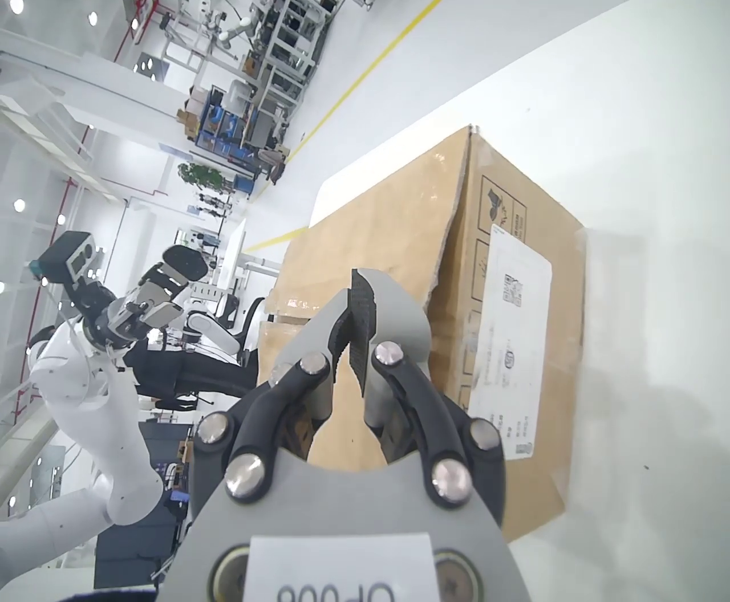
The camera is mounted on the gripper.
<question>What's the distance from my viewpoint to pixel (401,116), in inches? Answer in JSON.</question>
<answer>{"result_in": 69.0}</answer>
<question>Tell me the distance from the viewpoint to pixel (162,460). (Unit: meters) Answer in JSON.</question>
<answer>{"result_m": 4.359}</answer>
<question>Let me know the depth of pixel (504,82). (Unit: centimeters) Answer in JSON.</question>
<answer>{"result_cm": 33.5}</answer>
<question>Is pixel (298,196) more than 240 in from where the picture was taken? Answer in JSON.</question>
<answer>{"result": false}</answer>
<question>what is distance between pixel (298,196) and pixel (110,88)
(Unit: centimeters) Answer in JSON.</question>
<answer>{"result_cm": 487.8}</answer>
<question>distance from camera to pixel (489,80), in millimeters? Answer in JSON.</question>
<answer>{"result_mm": 359}</answer>
